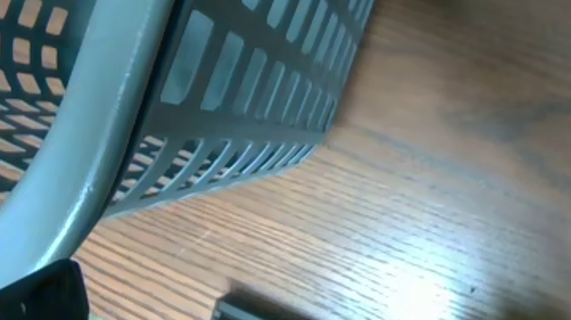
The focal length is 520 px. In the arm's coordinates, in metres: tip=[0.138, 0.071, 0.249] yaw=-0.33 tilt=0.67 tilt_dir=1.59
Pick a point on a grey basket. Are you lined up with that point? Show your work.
Grey basket: at (223, 26)
Where the gripper would land if lowered vertically: (436, 223)
Error right in the image ~ -0.045 m
Error up in the image ~ 0.066 m
Image right, in the arm's axes = (cos(yaw), sin(yaw)) = (cos(-0.33), sin(-0.33)) = (0.946, -0.324)
Image up, in the arm's axes = (-sin(yaw), cos(yaw)) = (0.324, 0.946)
Move = error right * image right + error up * image up = -0.045 * (0.946, -0.324) + 0.066 * (0.324, 0.946) = (-0.021, 0.077) m
New position = tip + move = (0.138, 0.071) + (-0.021, 0.077) = (0.117, 0.148) m
Distance to move = sqrt((-0.021)**2 + 0.077**2) = 0.080 m
Lined up (within 0.02 m)? 0.080 >= 0.02, so no
